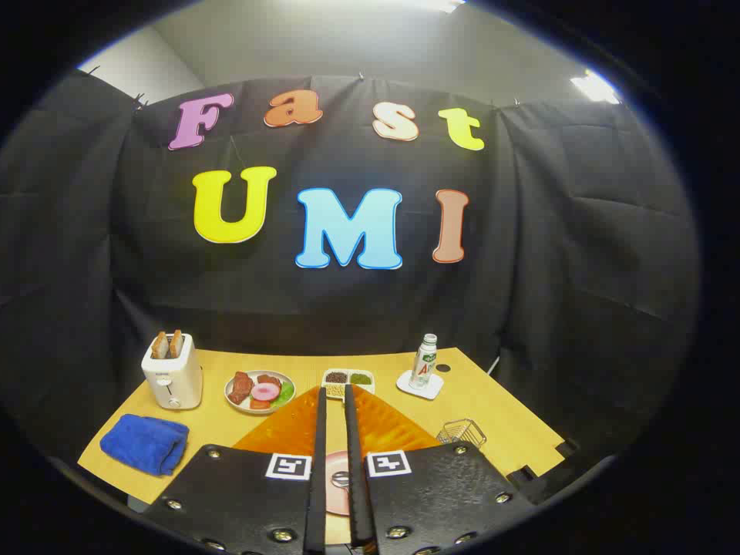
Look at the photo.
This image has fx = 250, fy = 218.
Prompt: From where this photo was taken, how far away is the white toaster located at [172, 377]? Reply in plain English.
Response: The picture puts the white toaster located at [172, 377] at a depth of 36.1 cm.

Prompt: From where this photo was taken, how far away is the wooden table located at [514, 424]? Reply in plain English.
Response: The picture puts the wooden table located at [514, 424] at a depth of 48.5 cm.

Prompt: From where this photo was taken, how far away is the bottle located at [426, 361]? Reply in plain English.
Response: The picture puts the bottle located at [426, 361] at a depth of 67.3 cm.

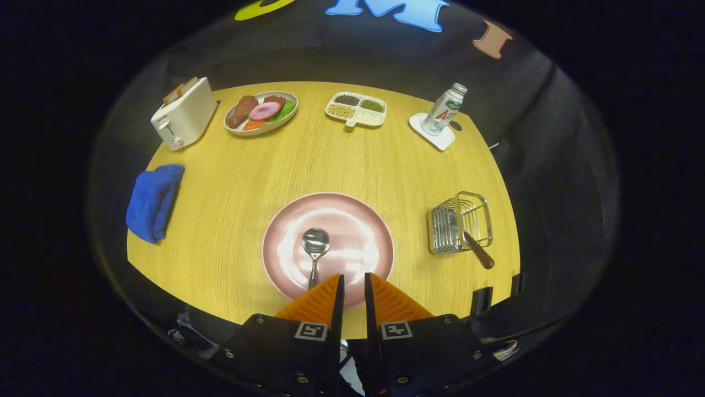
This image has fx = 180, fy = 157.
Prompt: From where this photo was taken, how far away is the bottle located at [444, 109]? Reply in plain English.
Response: The picture puts the bottle located at [444, 109] at a depth of 35.6 cm.

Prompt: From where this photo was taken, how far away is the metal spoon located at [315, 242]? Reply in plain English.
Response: The picture puts the metal spoon located at [315, 242] at a depth of 26.0 cm.

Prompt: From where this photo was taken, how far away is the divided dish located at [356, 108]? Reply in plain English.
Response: The picture puts the divided dish located at [356, 108] at a depth of 41.7 cm.

